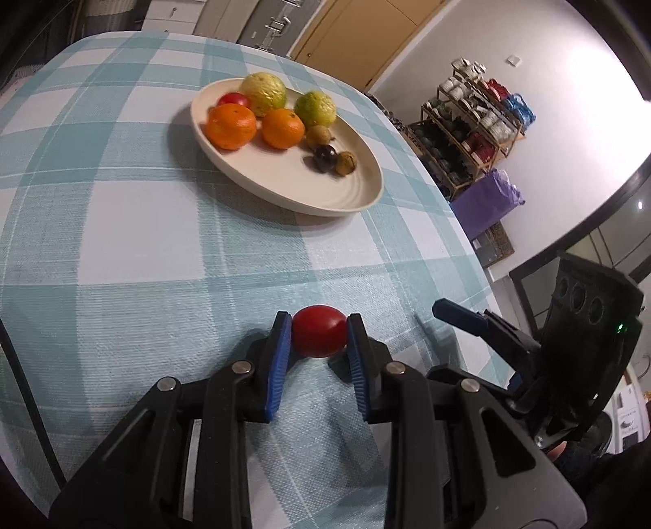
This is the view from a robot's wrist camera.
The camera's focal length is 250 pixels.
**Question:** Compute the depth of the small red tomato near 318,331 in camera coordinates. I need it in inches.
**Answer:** 5.1 in

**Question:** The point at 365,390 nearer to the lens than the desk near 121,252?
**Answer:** Yes

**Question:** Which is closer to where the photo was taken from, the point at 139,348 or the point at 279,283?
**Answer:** The point at 139,348

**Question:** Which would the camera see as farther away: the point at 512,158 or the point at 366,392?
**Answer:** The point at 512,158

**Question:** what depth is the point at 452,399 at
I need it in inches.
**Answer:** 2.6 in

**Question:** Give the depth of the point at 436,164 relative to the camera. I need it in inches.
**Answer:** 71.4 in

